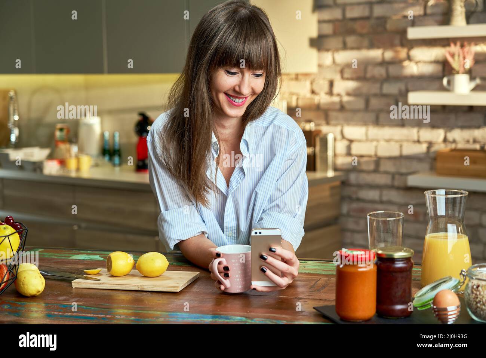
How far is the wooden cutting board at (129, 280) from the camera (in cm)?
133.5
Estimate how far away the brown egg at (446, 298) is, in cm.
106.8
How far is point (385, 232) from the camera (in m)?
1.195
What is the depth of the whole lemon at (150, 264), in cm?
137.4
